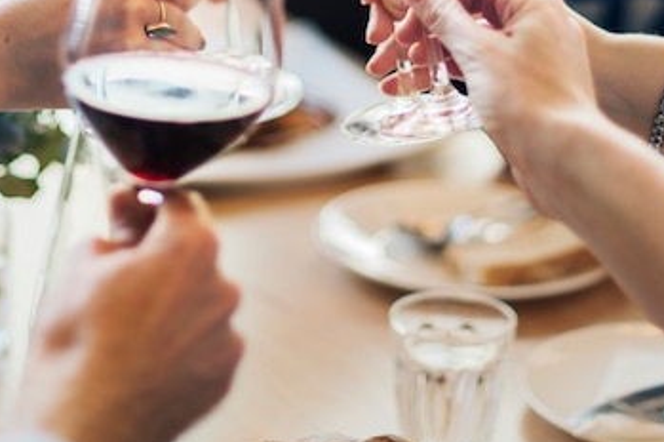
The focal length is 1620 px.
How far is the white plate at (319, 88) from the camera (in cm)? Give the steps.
Edge pixels: (311, 28), (205, 189)
True size ≈ 18.6 cm
Size in pixels = √((311 - 205)² + (189 - 28)²) = 193 px
Depth = focal length · true size / size in pixels = 1620 · 18.6 / 193 = 156.1 cm
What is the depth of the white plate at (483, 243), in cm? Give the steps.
Edge pixels: (317, 237), (604, 269)
True size ≈ 24.9 cm
Size in pixels = √((604 - 317)² + (269 - 237)²) = 289 px
Depth = focal length · true size / size in pixels = 1620 · 24.9 / 289 = 139.6 cm
